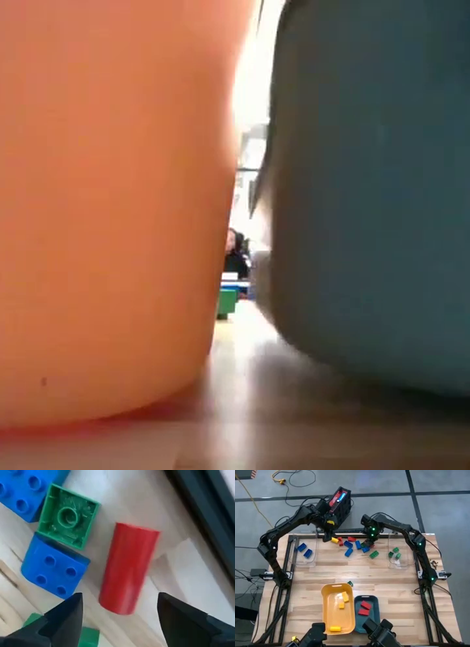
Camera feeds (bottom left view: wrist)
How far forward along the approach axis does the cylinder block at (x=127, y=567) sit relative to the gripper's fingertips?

1.1 cm.

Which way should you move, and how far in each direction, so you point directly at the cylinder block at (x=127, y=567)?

Right: 0.5 cm, then up: 1.8 cm.

